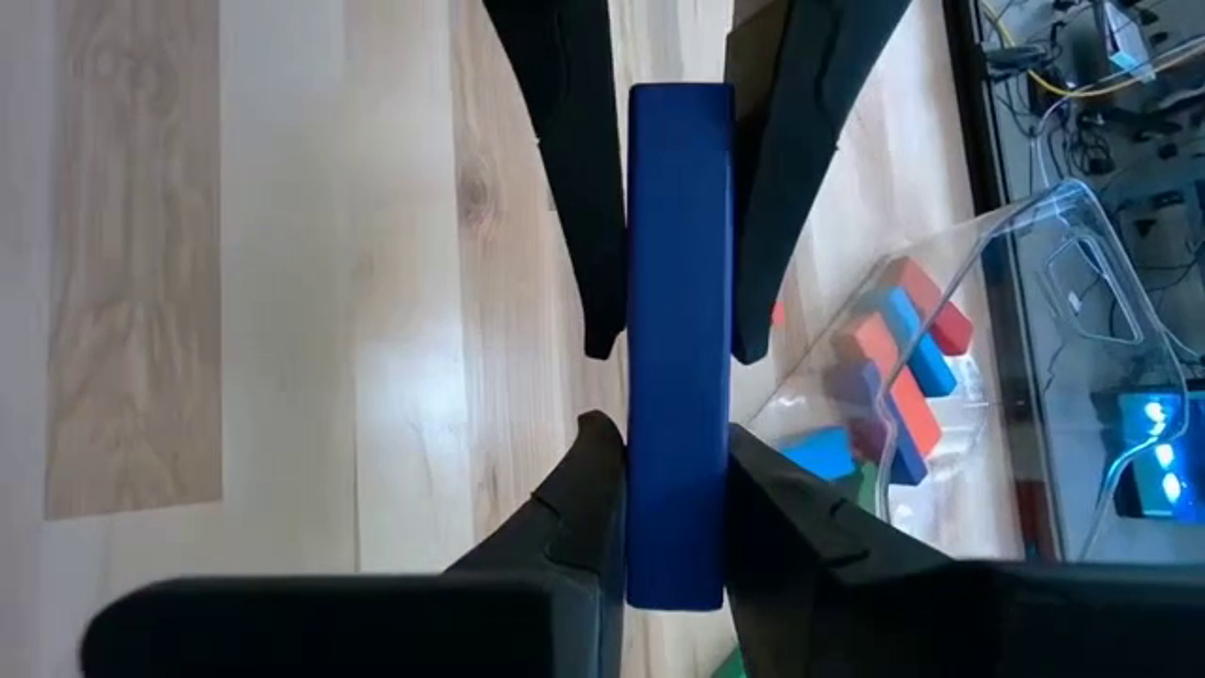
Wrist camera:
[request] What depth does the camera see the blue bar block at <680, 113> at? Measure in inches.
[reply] Approximately 3.4 inches.
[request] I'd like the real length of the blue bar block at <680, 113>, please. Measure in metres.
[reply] About 0.075 metres, I think.
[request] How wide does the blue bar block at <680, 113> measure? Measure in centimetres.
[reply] 1.4 centimetres
